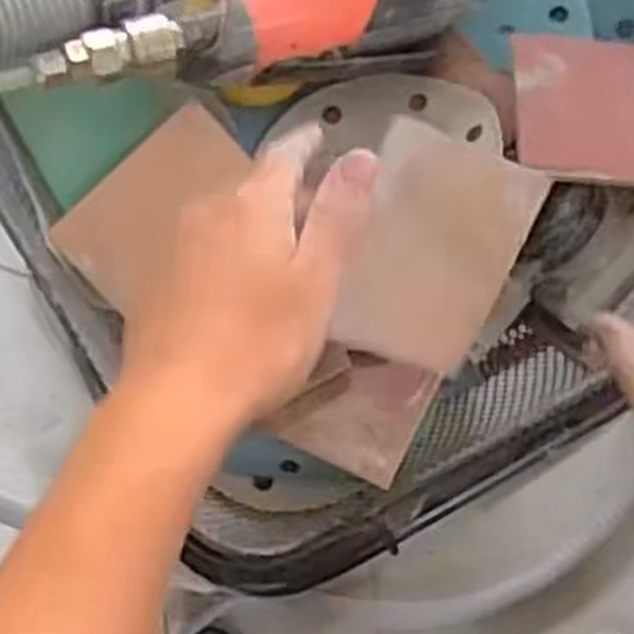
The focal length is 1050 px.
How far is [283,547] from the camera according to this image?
1.683 ft

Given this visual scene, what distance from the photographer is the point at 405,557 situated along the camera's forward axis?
1257 mm

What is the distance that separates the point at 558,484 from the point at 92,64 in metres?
0.951

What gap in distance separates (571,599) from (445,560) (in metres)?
0.171

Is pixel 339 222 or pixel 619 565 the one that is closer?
pixel 339 222

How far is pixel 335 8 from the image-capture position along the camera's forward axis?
499 millimetres

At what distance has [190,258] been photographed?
15.96 inches

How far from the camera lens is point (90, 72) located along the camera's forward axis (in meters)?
0.460

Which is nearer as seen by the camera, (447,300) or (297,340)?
(297,340)

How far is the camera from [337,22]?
1.634ft

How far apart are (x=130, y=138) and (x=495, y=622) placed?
0.933m

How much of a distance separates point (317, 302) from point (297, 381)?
0.030 m

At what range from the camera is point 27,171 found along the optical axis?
1.706ft

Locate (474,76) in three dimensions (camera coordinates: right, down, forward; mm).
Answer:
(83, -127, 565)

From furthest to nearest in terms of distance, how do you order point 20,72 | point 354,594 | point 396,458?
point 354,594, point 396,458, point 20,72

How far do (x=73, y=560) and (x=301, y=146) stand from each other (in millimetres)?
210

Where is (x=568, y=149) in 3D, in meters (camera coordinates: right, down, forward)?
(0.120, -0.080, 0.513)

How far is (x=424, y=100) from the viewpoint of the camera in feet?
1.816

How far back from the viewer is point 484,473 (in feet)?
1.741

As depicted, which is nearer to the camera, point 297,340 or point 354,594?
point 297,340

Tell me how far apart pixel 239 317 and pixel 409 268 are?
12.7 cm

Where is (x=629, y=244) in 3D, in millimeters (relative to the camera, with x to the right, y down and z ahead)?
(154, -36, 532)

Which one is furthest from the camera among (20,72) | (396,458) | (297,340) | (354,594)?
(354,594)
